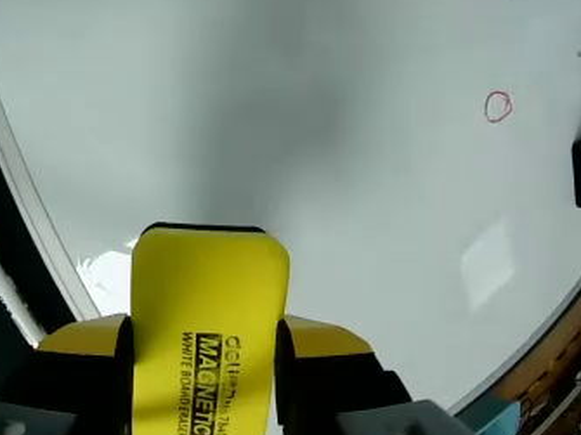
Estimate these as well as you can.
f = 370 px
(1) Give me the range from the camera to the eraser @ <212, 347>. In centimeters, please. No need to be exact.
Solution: 10 cm.
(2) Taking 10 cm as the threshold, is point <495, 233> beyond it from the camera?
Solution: Yes.
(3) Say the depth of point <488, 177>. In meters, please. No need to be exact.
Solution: 0.27 m.
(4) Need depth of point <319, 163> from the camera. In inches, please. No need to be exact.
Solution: 9 in.
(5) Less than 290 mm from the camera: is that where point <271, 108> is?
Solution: Yes.
